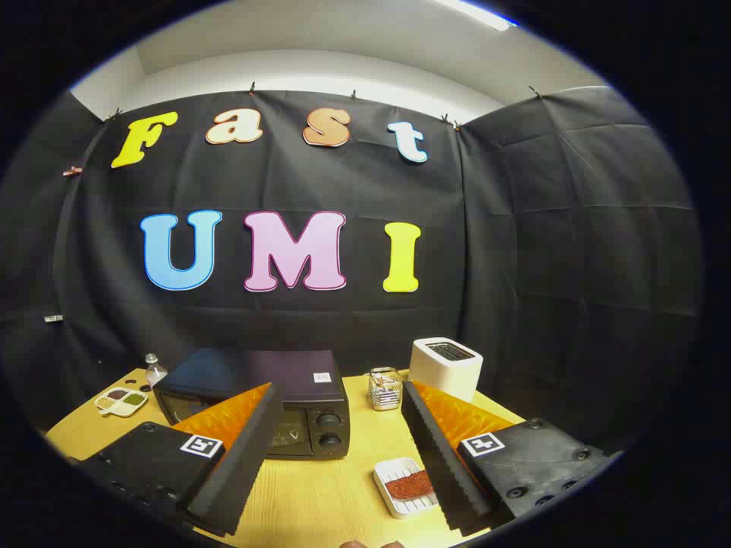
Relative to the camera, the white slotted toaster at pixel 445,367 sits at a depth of 0.508 metres.
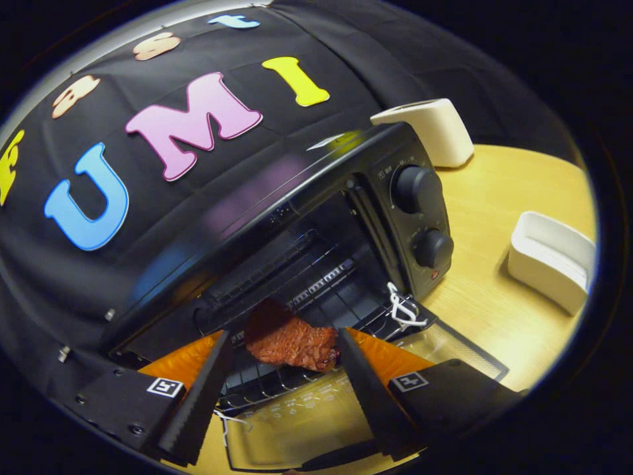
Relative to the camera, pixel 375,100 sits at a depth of 0.757 metres.
